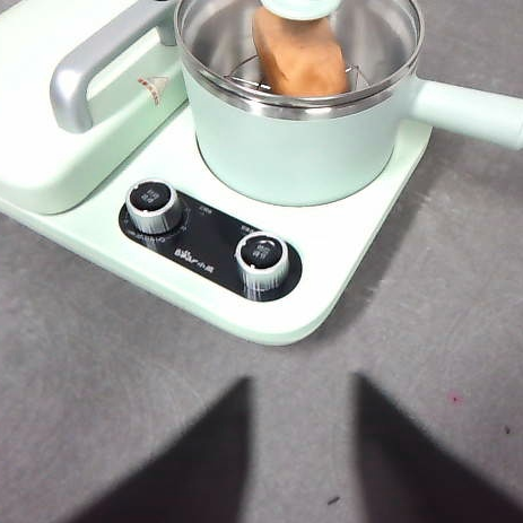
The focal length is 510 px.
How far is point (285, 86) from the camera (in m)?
0.333
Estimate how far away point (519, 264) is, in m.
0.406
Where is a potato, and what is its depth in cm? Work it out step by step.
Position in the image: (298, 59)
Endpoints: (258, 51), (341, 51)
Span in the image = 341 - 258 = 83 px
Physical span ≈ 5.7 cm
Distance = focal length × physical span / span in the image = 510 × 5.7 / 83 = 35.0 cm
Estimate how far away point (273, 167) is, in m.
0.327
